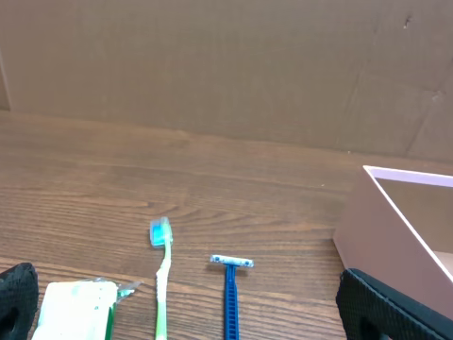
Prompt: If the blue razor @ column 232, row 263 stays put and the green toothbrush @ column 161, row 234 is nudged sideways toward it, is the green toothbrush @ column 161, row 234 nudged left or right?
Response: right

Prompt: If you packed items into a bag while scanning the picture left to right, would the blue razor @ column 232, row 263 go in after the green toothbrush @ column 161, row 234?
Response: yes

